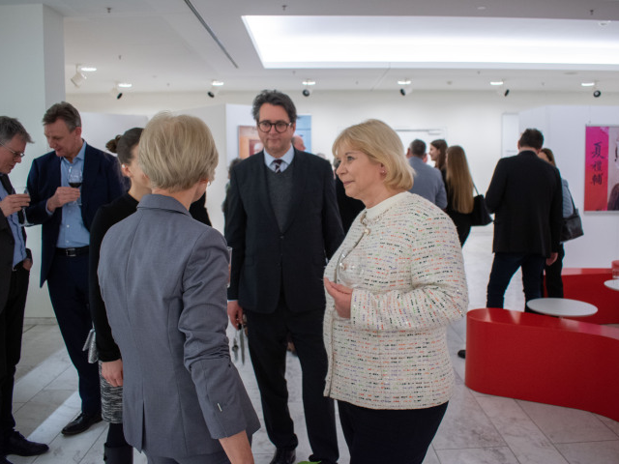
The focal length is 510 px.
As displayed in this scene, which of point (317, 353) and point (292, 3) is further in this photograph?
point (292, 3)

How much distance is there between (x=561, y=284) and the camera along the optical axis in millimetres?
5168

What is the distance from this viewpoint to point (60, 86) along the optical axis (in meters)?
5.10

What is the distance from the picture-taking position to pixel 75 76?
8.63 meters

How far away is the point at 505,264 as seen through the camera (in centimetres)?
441

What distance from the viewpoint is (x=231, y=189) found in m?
2.64

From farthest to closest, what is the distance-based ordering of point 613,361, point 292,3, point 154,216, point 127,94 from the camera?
point 127,94 > point 292,3 > point 613,361 > point 154,216

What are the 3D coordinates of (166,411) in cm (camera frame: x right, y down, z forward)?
(-36, 46, 130)

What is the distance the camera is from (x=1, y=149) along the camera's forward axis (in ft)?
8.94

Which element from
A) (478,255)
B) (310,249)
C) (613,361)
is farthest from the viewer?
(478,255)

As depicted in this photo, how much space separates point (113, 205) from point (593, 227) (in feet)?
26.2

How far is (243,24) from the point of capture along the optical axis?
21.2 ft

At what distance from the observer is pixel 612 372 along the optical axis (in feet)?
10.7

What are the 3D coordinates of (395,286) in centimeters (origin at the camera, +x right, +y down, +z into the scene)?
(26, 16, 153)

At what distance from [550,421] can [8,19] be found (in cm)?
570

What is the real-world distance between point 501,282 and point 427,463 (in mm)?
2106

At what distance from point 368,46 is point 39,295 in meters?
7.10

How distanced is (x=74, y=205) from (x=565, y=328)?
3.26 metres

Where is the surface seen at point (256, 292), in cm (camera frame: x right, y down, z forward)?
(-26, 30, 249)

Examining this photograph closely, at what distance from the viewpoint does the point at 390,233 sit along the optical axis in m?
1.55

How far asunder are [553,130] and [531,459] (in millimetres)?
6202

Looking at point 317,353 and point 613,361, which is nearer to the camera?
point 317,353

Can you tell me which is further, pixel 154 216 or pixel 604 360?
pixel 604 360
